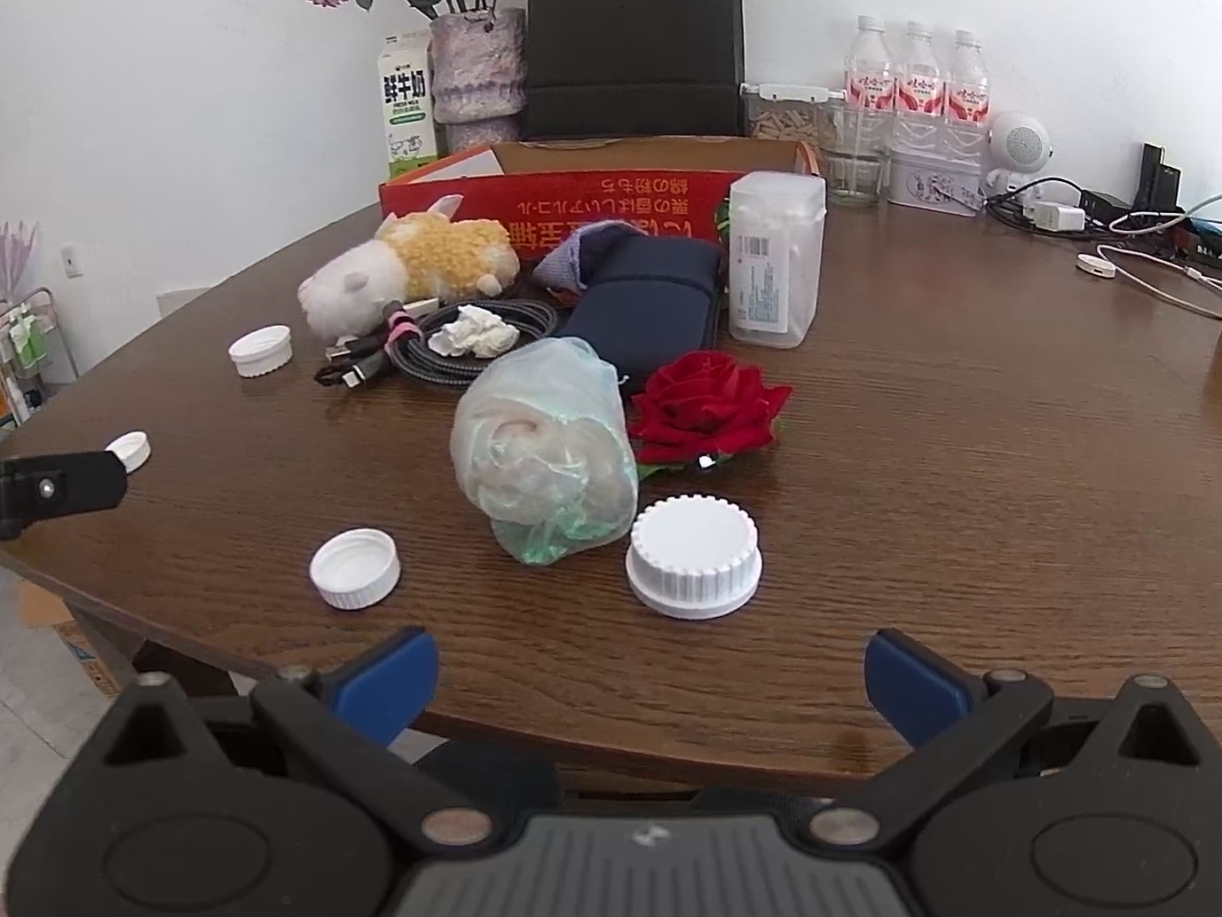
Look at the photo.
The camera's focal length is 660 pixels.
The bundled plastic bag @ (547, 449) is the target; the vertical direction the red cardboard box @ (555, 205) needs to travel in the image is down.
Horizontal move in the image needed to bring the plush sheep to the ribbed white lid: right.
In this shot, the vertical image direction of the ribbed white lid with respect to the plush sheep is down.
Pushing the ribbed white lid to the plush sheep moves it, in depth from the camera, farther
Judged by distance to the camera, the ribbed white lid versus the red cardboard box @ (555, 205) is closer.
